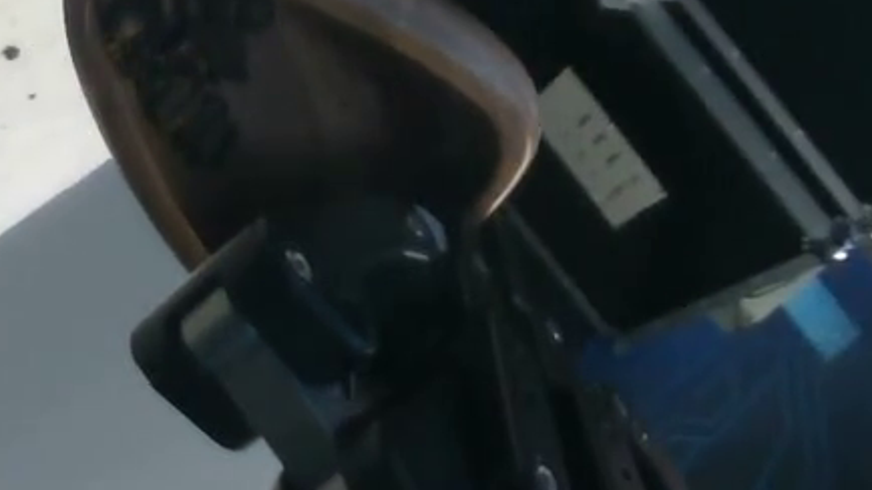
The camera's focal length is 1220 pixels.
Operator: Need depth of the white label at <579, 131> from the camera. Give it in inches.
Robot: Approximately 94.7 inches
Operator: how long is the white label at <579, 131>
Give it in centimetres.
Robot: Approximately 31.6 centimetres
